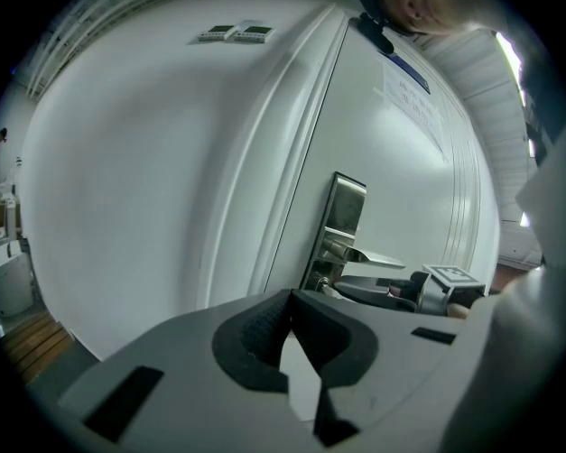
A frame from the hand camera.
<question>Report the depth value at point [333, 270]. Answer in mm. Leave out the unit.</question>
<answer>227</answer>
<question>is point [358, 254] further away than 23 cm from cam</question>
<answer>No.</answer>
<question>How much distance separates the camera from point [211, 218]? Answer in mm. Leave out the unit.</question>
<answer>176</answer>
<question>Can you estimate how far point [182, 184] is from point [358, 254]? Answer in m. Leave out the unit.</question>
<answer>0.29</answer>
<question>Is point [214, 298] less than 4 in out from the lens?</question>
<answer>No.</answer>
